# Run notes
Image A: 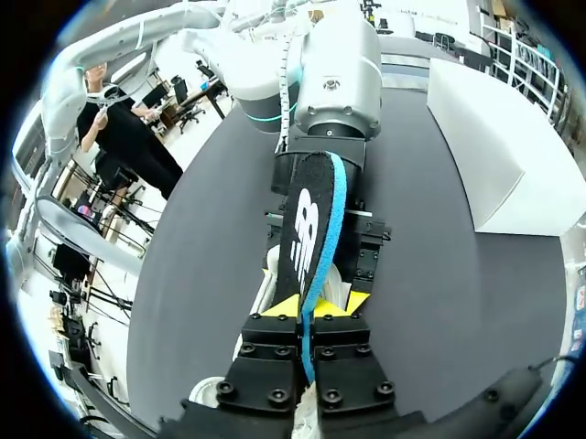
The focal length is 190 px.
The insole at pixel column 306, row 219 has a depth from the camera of 11 centimetres.
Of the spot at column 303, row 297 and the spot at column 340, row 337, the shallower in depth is the spot at column 340, row 337.
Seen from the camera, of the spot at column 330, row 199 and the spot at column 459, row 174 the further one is the spot at column 459, row 174.
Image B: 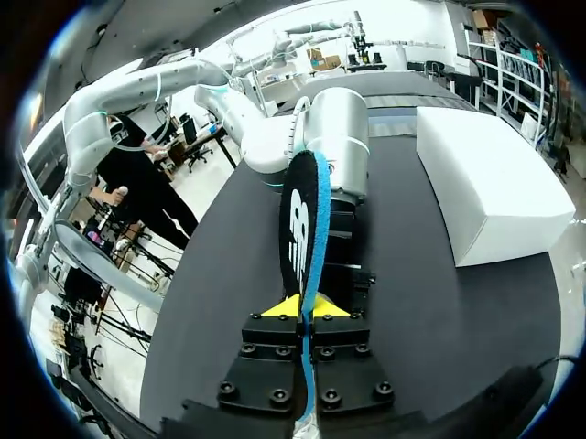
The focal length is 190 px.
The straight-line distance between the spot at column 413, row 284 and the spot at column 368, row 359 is 26 centimetres.
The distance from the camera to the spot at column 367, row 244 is 34 centimetres.
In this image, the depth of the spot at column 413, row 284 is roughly 27 centimetres.
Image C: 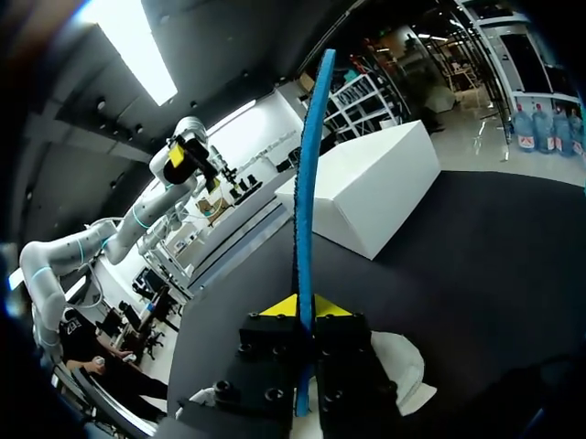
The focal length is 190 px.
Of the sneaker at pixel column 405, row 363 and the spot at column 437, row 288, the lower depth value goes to the sneaker at pixel column 405, row 363.
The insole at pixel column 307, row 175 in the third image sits 8 centimetres from the camera.
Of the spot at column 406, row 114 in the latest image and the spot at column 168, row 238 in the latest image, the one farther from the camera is the spot at column 168, row 238 in the latest image.
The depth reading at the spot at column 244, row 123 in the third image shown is 413 centimetres.
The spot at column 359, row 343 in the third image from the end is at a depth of 7 centimetres.
